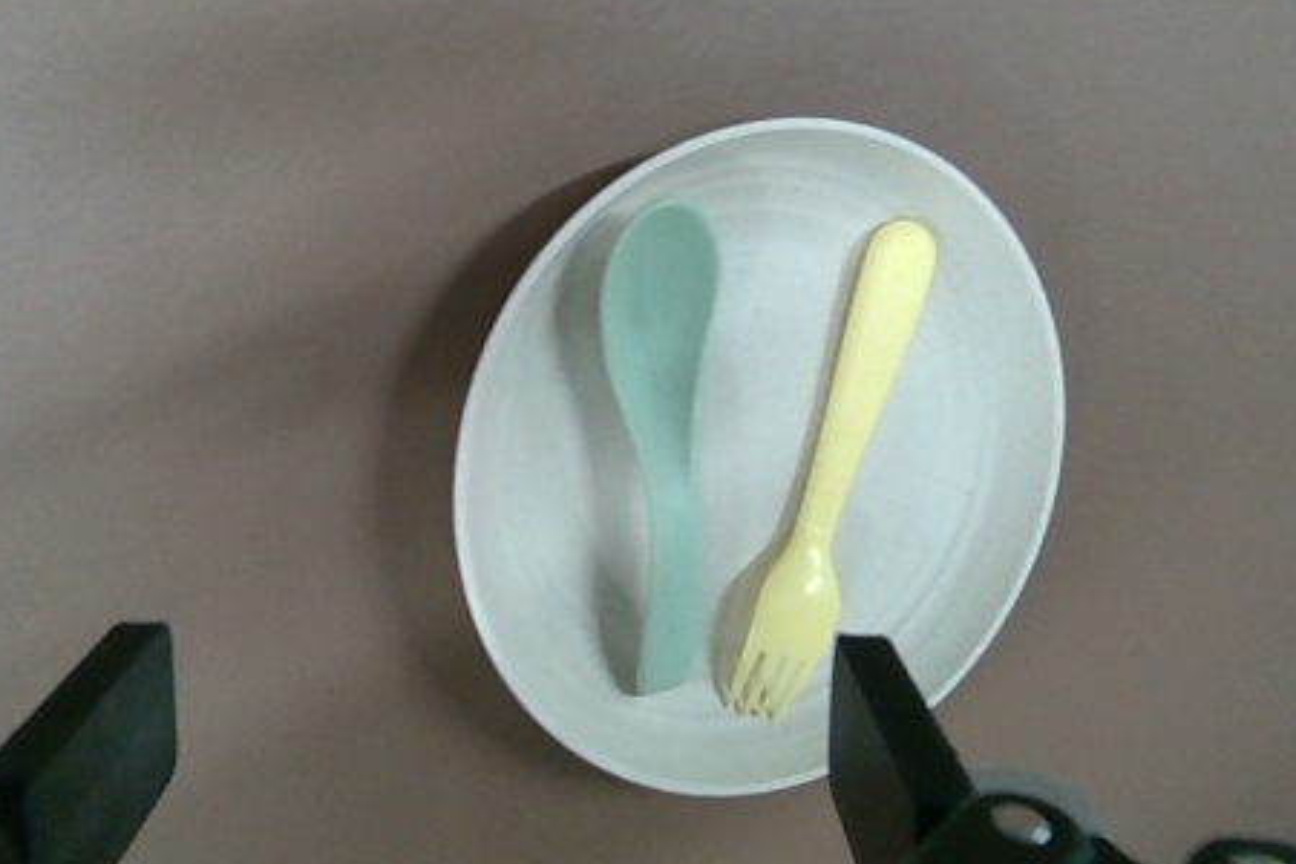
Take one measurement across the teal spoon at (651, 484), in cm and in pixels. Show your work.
Physical size: about 14.5 cm
Edges: (643, 692), (662, 203)
Apparent size = sqrt((662 - 643)^2 + (692 - 203)^2) = 489 px
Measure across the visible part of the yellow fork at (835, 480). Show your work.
Physical size: about 16.0 cm
Edges: (758, 716), (920, 226)
Apparent size = sqrt((920 - 758)^2 + (716 - 226)^2) = 516 px
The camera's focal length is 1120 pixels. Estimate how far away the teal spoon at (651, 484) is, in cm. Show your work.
Depth = focal length * physical size / apparent size = 1120 * 14.5 / 489 = 33.2 cm
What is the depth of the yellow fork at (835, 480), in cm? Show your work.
Depth = focal length * physical size / apparent size = 1120 * 16.0 / 516 = 34.7 cm
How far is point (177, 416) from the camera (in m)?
0.29
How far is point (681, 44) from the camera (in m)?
0.32
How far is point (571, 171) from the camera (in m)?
0.32
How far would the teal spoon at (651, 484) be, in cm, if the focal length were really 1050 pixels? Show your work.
Depth = focal length * physical size / apparent size = 1050 * 14.5 / 489 = 31.1 cm
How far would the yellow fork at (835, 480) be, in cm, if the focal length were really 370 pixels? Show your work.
Depth = focal length * physical size / apparent size = 370 * 16.0 / 516 = 11.5 cm
